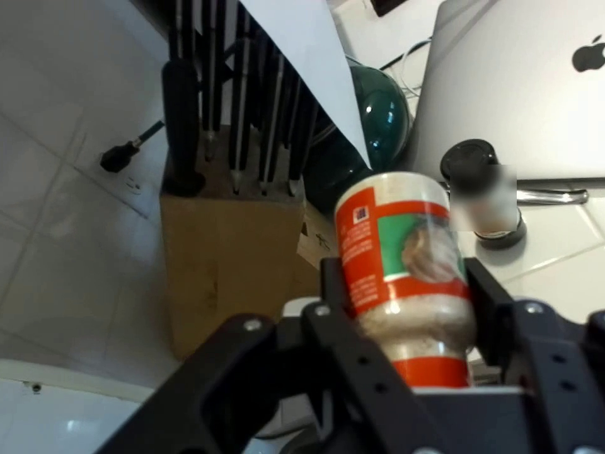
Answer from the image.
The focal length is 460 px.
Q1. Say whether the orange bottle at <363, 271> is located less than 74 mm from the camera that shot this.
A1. no

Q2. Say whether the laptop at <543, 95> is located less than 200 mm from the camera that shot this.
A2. no

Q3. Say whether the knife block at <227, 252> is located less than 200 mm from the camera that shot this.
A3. no

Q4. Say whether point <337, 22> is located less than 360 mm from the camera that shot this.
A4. no

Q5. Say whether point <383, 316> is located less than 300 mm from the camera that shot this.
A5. yes

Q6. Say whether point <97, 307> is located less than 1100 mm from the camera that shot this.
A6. yes

